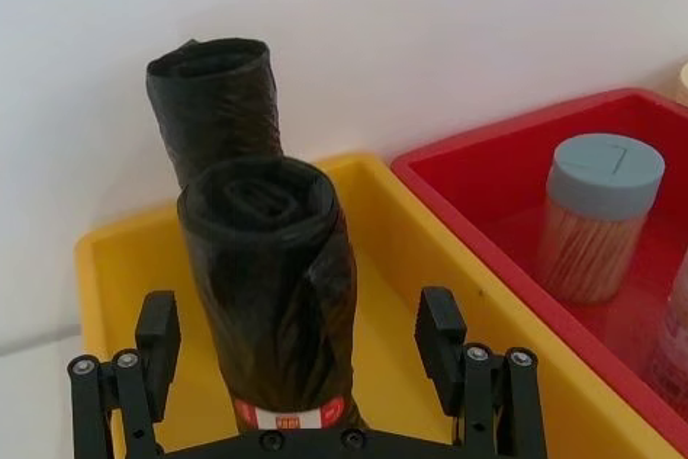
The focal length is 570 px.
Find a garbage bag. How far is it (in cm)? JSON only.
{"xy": [266, 269], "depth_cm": 14.1}
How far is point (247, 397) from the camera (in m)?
0.18
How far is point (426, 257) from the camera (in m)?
0.30
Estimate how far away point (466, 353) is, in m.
0.14
